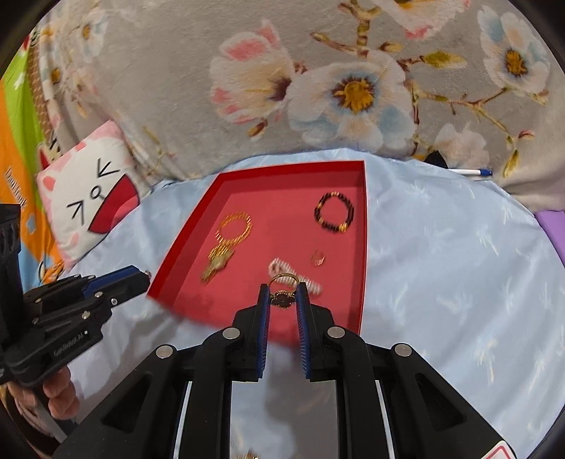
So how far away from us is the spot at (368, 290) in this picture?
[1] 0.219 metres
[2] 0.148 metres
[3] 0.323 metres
1
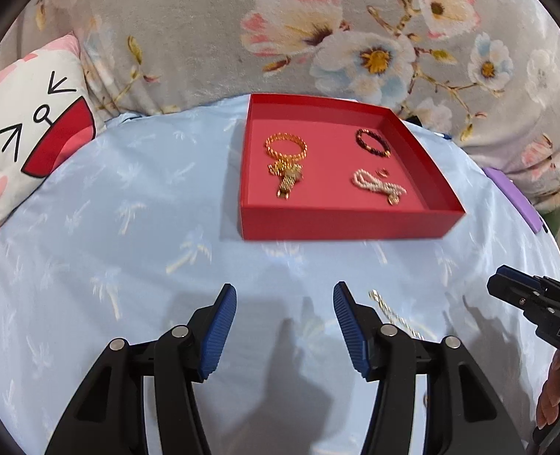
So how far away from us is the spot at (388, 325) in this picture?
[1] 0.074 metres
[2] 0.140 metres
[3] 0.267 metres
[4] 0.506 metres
1
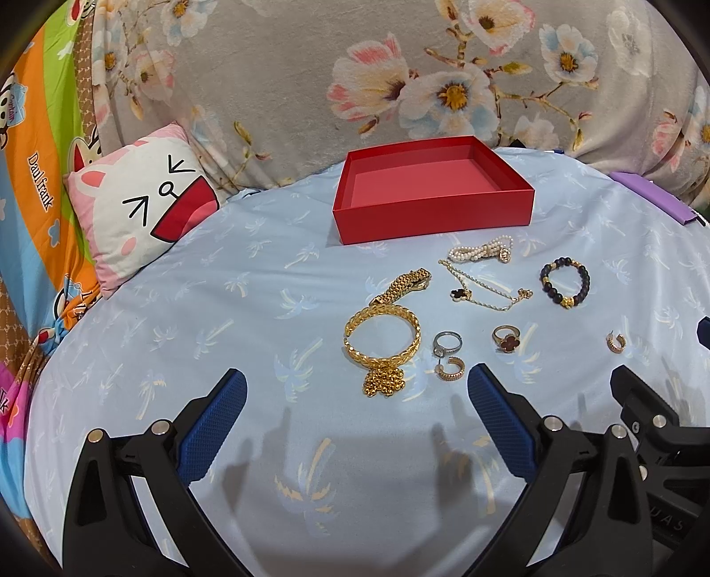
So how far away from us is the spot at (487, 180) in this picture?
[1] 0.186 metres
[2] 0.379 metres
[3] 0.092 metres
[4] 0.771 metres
2
